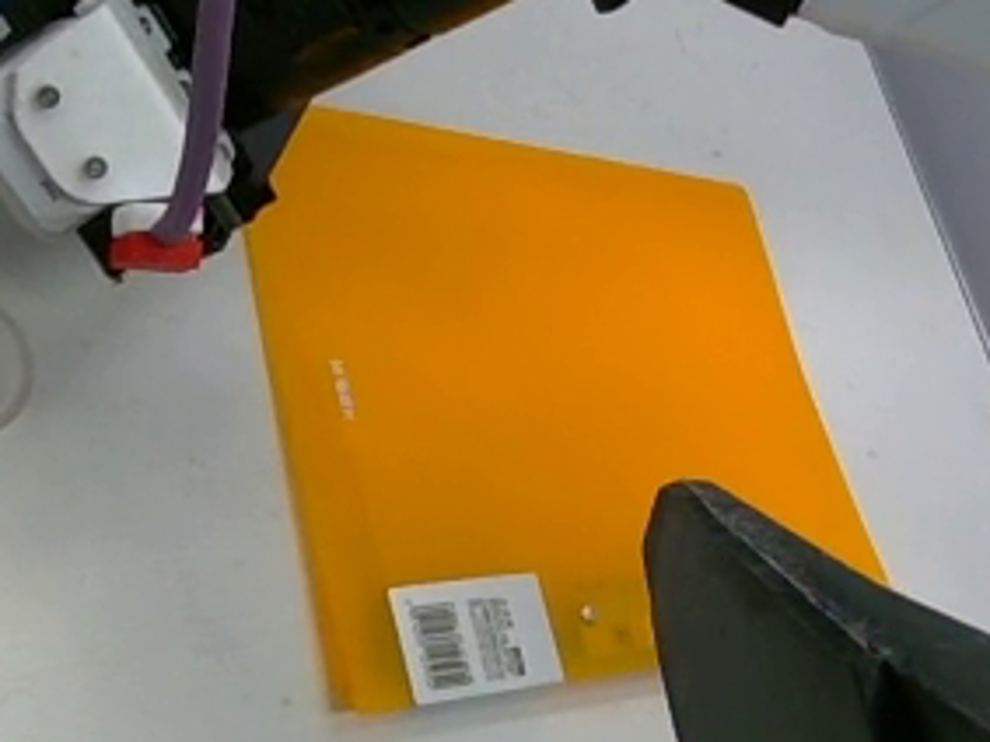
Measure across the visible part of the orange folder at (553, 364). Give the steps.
Physical size ≈ 24.1 cm
Edge pixels: (510, 143), (613, 673)
Size in the image = sqrt((613 - 510)^2 + (673 - 143)^2) = 540 px
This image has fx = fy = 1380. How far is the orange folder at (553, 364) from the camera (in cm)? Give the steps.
Depth = focal length * physical size / size in the image = 1380 * 24.1 / 540 = 61.6 cm
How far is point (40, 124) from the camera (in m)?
0.34
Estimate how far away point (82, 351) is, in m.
0.47
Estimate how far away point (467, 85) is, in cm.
63.3
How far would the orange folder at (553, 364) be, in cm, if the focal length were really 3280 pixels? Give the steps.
Depth = focal length * physical size / size in the image = 3280 * 24.1 / 540 = 146.4 cm
